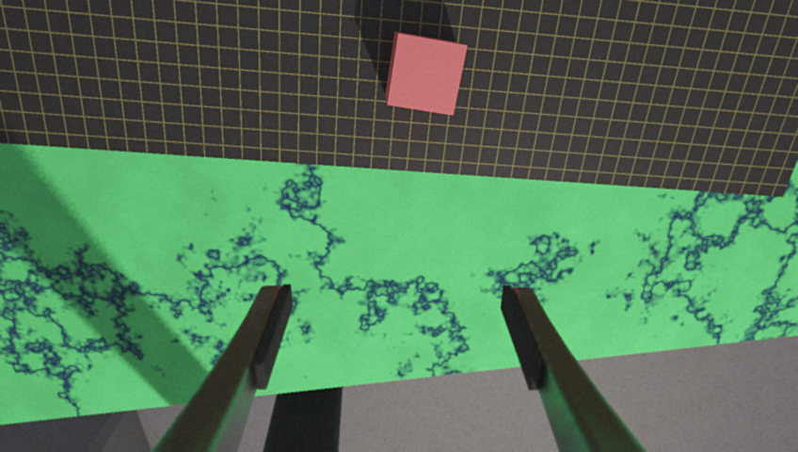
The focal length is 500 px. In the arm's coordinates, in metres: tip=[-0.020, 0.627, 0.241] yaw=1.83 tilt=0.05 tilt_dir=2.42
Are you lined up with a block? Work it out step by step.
Block: at (424, 72)
Going straight down, the gripper lands at: (378, 117)
Error right in the image ≈ 0.030 m
Error up in the image ≈ 0.041 m
Image right, in the arm's axes = (cos(yaw), sin(yaw)) = (cos(1.83), sin(1.83)) = (-0.256, 0.967)
Image up, in the arm's axes = (-sin(yaw), cos(yaw)) = (-0.967, -0.256)
Move = error right × image right + error up × image up = 0.030 × (-0.256, 0.967) + 0.041 × (-0.967, -0.256) = (-0.047, 0.019) m
Goal = tip + move = (-0.020, 0.627) + (-0.047, 0.019) = (-0.067, 0.646) m
Length of the move = √((-0.047)² + 0.019²) = 0.051 m
Lined up (within 0.02 m)? 0.051 ≥ 0.02, so no
